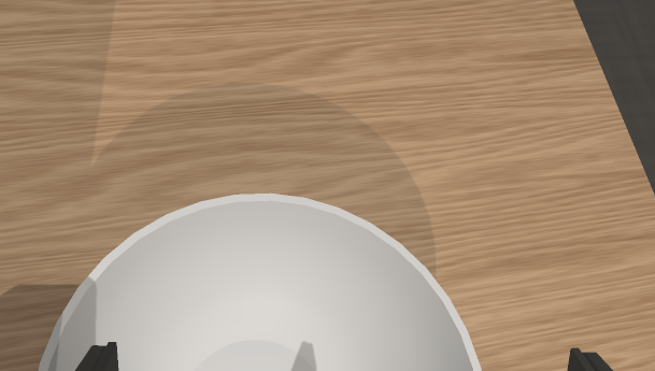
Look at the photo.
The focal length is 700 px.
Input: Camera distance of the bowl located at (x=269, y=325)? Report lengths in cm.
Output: It's about 29.0 cm away.
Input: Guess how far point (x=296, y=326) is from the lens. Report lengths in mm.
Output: Roughly 292 mm.
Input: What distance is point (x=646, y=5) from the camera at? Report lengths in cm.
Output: About 41.0 cm.
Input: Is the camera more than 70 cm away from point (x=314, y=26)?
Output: no
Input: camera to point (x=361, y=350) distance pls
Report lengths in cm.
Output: Estimated at 28.6 cm.
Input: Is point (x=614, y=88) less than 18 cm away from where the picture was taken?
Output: no
